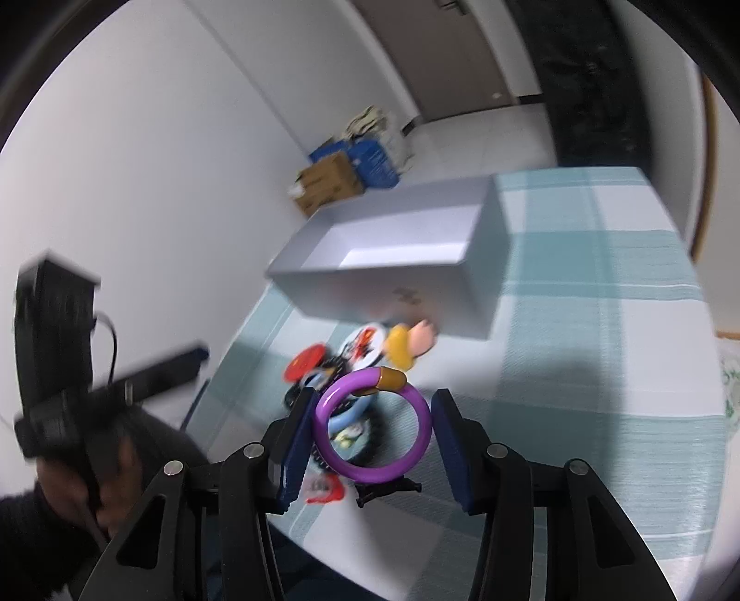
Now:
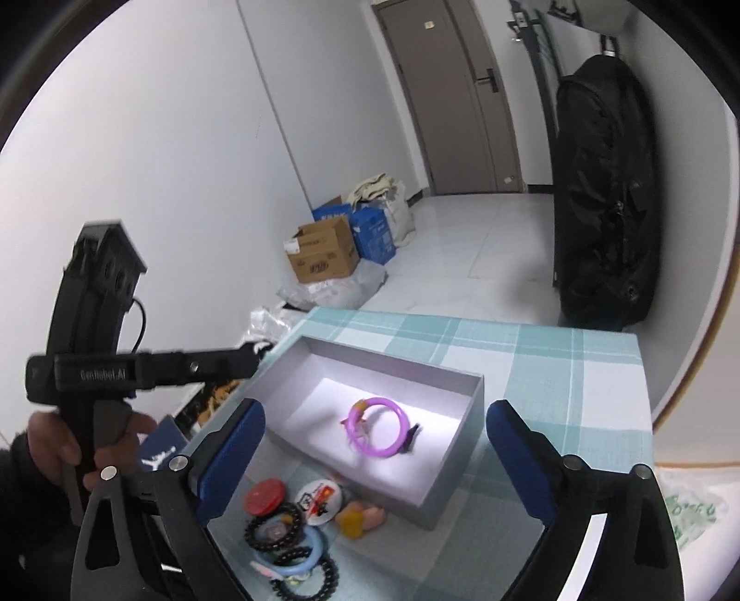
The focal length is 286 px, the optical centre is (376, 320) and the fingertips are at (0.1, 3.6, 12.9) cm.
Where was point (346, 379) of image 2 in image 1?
[369, 239]
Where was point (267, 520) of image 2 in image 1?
[309, 381]
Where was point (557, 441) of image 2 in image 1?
[587, 243]
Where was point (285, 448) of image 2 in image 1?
[320, 313]
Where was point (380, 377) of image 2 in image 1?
[400, 219]
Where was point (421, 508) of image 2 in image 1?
[463, 266]
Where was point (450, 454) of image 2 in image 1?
[476, 227]
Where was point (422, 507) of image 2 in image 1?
[464, 265]
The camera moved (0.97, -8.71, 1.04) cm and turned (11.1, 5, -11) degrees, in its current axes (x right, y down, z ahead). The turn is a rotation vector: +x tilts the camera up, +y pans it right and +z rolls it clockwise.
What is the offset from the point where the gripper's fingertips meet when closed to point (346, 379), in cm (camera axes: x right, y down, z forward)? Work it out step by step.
Match in image 1: (369, 239)
Lens distortion: small
Corrected for the turn = (369, 239) rotated by (-11.1, -5, 11) degrees = (355, 294)
Disparity in y = 294 - 379 = -85 px
Pixels from centre = 294 - 320 = -26 px
Depth = (focal length × move down - pixels from centre × move ahead) / disparity = (286 × (-8.71) - (-26) × 1.04) / (-85) = (-2491.06 - (-27.04)) / (-85) = -2464.02 / (-85) = 29.0 cm
Right of the camera ≈ -3.2 cm
Down from the camera ≈ 6.1 cm
From the fingertips = (right, down, depth) - fingertips = (-3.2, 6.1, 29.0) - (0.1, 3.6, 12.9) = (-3.3, 2.5, 16.1) cm
If I closed now, would that point be between the fingertips? no
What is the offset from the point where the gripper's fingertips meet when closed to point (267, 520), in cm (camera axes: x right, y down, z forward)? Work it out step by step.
Match in image 1: (309, 381)
Lens distortion: too large to triangulate
Depth ≈ 17.4 cm
Right of the camera ≈ -8.7 cm
Down from the camera ≈ 15.9 cm
From the fingertips = (right, down, depth) - fingertips = (-8.7, 15.9, 17.4) - (0.1, 3.6, 12.9) = (-8.8, 12.3, 4.5) cm
If I closed now, would that point be between the fingertips? no
